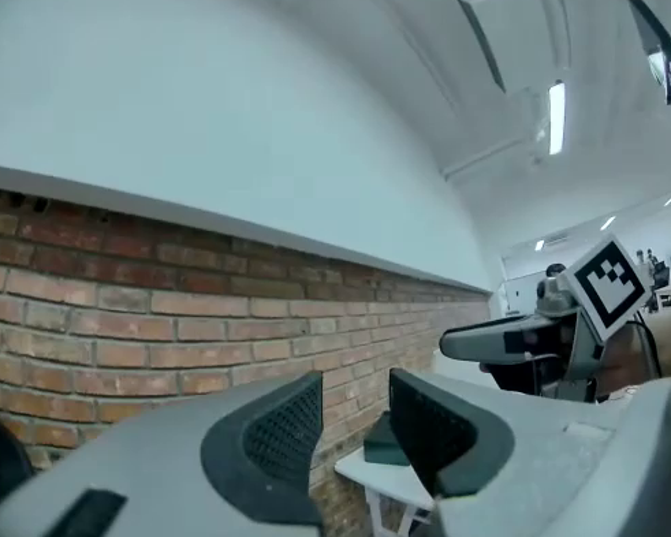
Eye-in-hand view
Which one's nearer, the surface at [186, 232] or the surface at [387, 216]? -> the surface at [186, 232]
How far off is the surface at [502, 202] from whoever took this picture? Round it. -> around 296 cm
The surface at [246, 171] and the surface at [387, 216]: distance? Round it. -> around 61 cm
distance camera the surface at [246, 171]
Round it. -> around 46 cm
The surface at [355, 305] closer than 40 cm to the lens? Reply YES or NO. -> NO
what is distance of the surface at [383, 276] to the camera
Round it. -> around 99 cm
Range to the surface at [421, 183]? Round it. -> around 139 cm
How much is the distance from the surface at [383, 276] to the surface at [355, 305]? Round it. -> around 25 cm
